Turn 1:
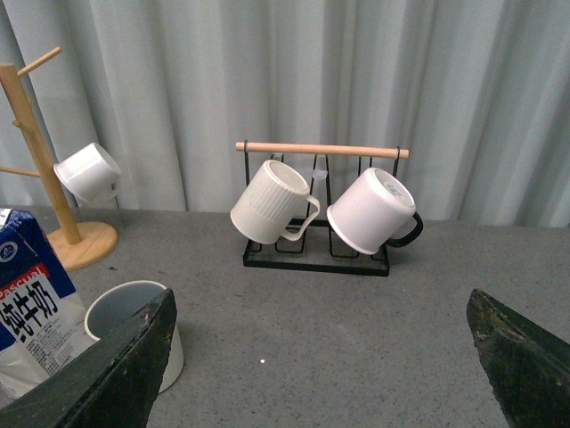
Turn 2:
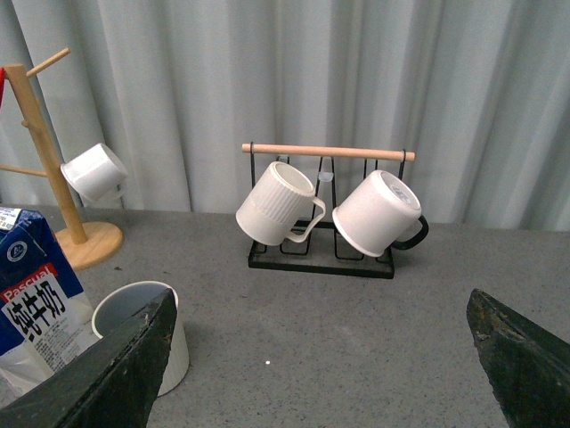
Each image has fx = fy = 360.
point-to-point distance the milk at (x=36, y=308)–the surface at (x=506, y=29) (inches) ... 26.3
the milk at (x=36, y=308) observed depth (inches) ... 11.3
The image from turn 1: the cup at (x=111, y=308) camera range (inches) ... 14.4
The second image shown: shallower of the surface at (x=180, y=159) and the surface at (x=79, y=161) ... surface at (x=79, y=161)
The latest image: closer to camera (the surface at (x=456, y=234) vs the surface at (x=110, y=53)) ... surface at (x=110, y=53)
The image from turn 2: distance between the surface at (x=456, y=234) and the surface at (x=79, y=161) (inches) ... 25.3
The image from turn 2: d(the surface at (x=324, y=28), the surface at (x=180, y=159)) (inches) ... 13.2
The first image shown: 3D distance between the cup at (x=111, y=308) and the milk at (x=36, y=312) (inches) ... 3.1
